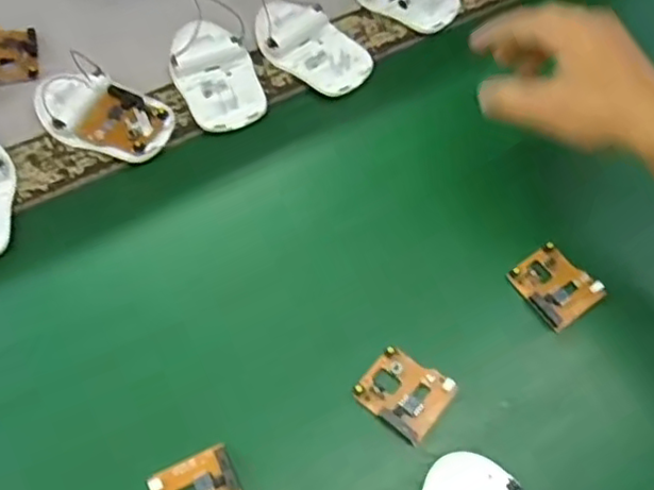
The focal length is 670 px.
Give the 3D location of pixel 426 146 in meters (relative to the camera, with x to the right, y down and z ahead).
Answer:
(0.114, -0.113, 0.762)

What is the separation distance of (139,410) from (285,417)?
169mm

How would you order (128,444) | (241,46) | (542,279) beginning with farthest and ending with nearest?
(128,444) → (241,46) → (542,279)

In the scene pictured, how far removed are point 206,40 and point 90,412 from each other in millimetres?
398

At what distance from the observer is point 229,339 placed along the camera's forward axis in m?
0.79

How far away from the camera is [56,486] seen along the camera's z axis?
2.161ft

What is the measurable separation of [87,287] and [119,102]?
0.873 feet

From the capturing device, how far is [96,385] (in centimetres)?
70.4

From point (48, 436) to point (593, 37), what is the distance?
1.931 feet

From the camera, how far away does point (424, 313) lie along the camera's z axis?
82.3 cm

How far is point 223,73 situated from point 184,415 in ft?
1.35

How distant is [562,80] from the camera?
0.38 meters

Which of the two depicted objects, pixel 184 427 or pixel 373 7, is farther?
pixel 184 427

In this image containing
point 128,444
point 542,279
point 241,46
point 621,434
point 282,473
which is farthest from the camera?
point 282,473

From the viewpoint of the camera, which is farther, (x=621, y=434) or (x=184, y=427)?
(x=184, y=427)

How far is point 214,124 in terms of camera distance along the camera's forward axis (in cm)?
49.2

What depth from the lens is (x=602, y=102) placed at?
14.38 inches

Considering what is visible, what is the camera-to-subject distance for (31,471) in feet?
2.11

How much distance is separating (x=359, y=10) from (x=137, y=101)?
0.19 m

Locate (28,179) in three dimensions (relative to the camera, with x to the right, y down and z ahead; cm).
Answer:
(-20.4, -4.5, 48.0)

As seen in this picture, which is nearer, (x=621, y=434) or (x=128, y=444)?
(x=621, y=434)

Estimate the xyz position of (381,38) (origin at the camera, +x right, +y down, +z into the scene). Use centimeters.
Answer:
(4.4, -16.4, 53.7)

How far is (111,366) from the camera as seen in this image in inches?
28.24
